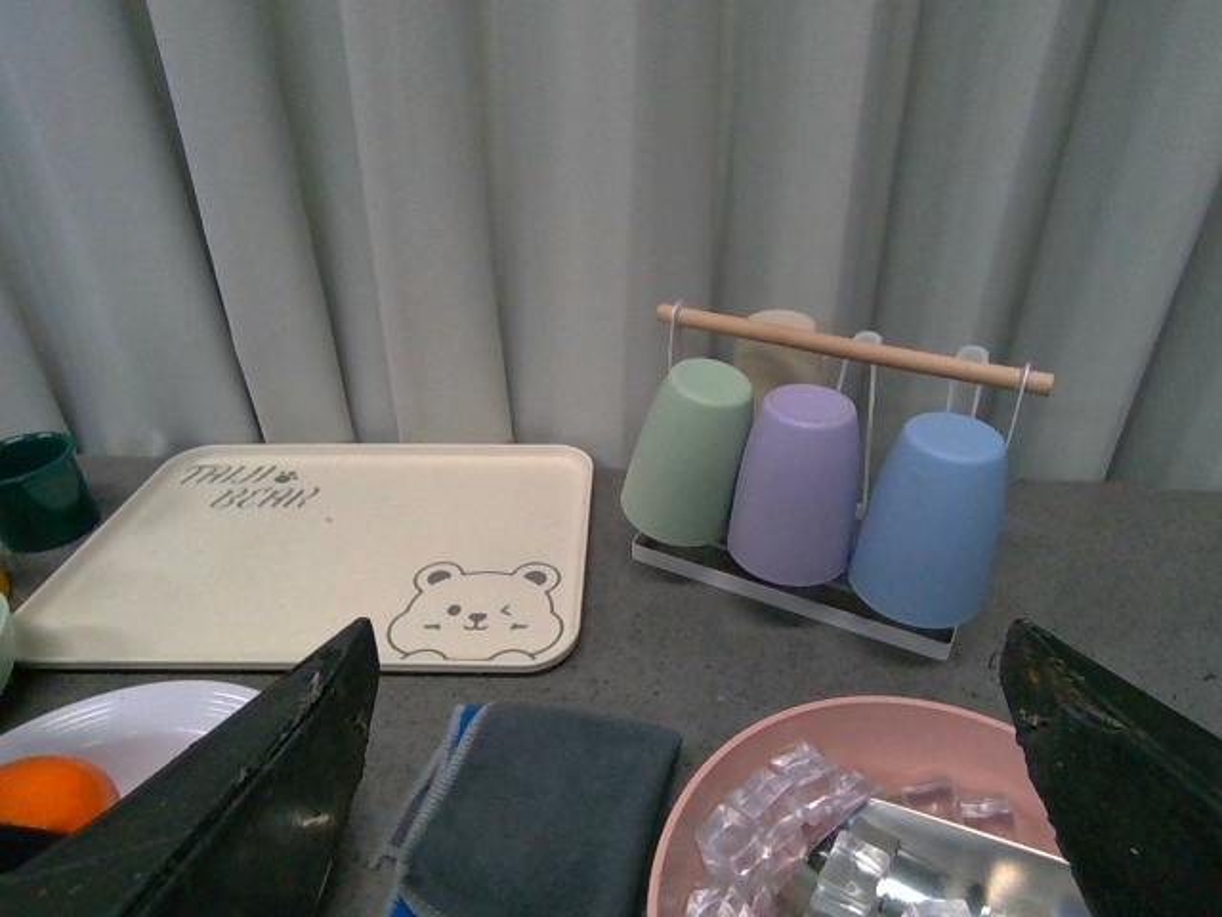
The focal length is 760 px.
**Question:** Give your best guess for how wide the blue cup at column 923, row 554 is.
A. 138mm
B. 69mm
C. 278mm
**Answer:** B

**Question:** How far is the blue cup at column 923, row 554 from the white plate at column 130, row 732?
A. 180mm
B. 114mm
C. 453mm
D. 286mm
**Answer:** C

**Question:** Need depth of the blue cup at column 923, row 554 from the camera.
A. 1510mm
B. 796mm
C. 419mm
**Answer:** C

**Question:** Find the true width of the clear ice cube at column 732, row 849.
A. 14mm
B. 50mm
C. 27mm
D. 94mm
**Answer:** C

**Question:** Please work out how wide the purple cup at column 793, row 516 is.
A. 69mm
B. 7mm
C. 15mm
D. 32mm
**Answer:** A

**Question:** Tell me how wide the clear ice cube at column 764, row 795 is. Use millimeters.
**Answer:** 21mm.

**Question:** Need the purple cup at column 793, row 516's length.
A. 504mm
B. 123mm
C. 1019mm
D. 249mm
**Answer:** B

